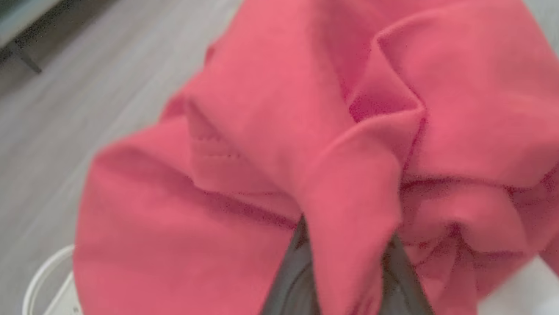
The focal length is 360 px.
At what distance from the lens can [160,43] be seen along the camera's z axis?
4.171 ft

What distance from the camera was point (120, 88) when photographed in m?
1.163

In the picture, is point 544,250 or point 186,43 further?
point 186,43

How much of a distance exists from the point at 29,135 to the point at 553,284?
1353mm

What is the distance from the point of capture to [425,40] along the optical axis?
95 mm

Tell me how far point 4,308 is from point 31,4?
1.123m

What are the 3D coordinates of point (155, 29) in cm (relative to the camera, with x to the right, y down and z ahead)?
(-42.5, -44.5, 135.0)

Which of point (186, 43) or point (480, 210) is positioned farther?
point (186, 43)

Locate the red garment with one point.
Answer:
(461,127)

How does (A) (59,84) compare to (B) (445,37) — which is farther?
(A) (59,84)

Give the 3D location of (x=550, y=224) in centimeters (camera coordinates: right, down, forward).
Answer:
(7.8, 2.0, 9.2)

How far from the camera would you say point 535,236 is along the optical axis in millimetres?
93

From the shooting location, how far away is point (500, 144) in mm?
80

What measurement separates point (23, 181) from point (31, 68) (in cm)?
66.5

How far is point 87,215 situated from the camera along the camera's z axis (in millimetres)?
145

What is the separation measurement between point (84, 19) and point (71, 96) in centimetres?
59.1

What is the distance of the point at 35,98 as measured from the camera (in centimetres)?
131.7

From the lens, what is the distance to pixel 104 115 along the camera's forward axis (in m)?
1.101
